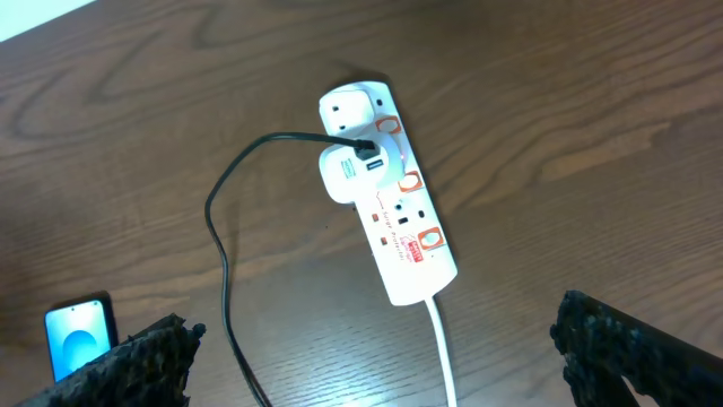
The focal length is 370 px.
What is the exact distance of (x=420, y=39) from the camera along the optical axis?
1.179 feet

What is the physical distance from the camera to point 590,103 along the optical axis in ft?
1.099

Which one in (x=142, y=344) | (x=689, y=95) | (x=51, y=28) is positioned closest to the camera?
(x=142, y=344)

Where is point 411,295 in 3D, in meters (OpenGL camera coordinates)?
(0.047, -0.082, -0.321)

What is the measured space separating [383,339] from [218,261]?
0.183 m

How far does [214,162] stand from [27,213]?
0.754ft

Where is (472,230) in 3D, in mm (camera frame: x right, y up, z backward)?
(107, -26, -343)

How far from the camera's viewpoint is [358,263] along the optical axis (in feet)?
1.164

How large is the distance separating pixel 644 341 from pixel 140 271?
429 mm

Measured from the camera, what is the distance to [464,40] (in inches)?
13.91

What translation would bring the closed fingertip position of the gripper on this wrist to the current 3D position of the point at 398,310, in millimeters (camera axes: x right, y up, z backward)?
(38, -68, -252)

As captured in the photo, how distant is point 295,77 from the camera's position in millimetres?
374

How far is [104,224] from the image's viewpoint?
1.295ft

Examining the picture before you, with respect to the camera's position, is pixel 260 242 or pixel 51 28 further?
pixel 51 28

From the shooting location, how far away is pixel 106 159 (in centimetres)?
39.8

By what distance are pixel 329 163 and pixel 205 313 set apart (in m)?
0.209

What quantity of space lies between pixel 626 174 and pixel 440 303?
0.204m

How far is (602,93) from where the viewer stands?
0.334 meters

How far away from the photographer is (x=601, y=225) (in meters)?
0.327

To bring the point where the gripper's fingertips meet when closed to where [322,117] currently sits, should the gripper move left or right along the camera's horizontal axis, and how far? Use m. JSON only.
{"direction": "left", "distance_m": 0.033}

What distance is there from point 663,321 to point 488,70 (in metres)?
0.272

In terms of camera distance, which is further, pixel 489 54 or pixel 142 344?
pixel 489 54

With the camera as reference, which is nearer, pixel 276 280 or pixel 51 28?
pixel 276 280

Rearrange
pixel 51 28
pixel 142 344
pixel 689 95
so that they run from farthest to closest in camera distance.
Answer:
pixel 51 28 → pixel 689 95 → pixel 142 344

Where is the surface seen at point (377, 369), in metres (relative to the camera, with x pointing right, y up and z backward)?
(0.019, -0.159, -0.346)

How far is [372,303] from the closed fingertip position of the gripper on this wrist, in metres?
0.264

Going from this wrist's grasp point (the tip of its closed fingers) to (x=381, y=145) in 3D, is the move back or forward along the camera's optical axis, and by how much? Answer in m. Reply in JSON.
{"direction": "forward", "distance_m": 0.202}
